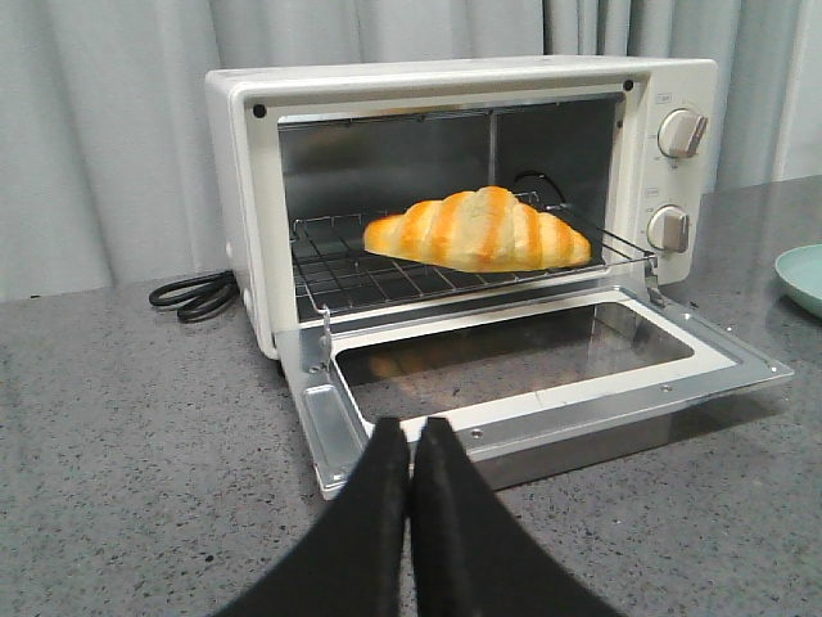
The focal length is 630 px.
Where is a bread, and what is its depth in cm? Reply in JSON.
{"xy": [469, 232], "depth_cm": 41.0}
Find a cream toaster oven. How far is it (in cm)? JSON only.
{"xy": [558, 369], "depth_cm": 44.4}
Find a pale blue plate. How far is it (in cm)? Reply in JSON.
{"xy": [800, 264], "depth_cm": 58.4}
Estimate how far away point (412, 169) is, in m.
0.634
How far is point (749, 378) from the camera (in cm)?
36.7
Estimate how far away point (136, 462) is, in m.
0.369
